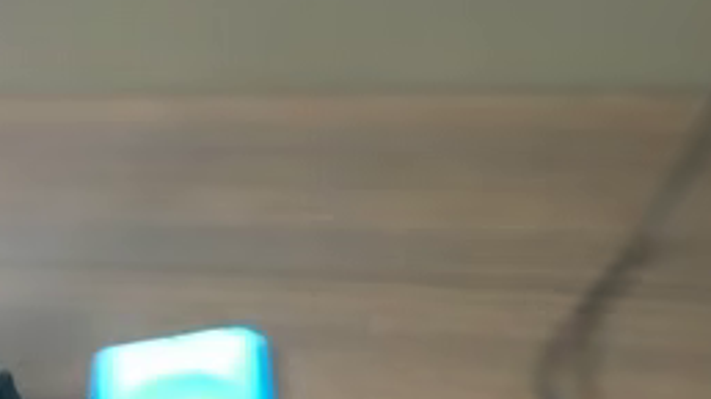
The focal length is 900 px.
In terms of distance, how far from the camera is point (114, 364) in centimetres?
41.5

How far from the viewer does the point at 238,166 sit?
0.59m

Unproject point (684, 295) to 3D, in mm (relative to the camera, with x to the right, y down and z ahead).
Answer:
(155, 45, 410)

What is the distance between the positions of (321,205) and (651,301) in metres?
0.20

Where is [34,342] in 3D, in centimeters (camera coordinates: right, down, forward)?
(-15.2, 6.7, 45.8)

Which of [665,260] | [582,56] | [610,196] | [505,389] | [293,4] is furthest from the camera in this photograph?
[293,4]

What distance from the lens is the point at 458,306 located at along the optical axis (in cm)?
42.9

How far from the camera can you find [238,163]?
59.3 centimetres

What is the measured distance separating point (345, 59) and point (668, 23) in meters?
0.24

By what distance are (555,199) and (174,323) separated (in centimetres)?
21.2

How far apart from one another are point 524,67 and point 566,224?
19.4 cm

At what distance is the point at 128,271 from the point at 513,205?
0.694 ft

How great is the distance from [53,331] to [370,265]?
0.16 metres

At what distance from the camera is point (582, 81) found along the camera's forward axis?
2.061 ft

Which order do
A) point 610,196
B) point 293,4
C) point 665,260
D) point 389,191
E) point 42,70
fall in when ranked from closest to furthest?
point 665,260 < point 610,196 < point 389,191 < point 293,4 < point 42,70

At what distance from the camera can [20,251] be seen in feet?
1.75

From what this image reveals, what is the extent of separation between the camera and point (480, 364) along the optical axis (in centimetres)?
39.3

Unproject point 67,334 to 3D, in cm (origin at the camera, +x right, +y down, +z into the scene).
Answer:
(-13.6, 6.4, 45.8)

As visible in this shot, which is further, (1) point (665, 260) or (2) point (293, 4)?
(2) point (293, 4)

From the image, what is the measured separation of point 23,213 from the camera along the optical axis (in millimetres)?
575

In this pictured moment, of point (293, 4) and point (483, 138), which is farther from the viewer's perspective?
point (293, 4)

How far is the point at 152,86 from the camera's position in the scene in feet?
2.41

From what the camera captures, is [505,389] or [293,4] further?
[293,4]
